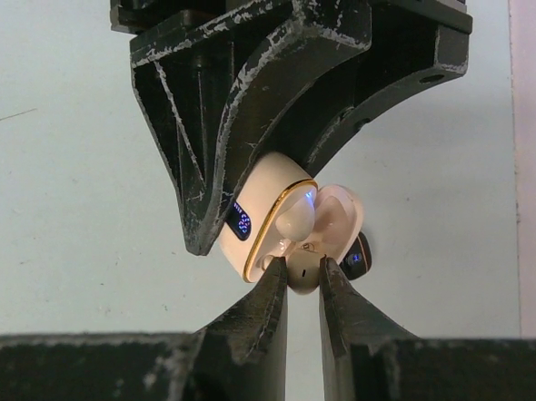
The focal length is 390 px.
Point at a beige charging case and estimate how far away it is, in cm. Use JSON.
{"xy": [295, 221], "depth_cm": 14.0}
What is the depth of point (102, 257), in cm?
31.4
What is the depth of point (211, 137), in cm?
14.1
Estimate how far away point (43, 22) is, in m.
0.287
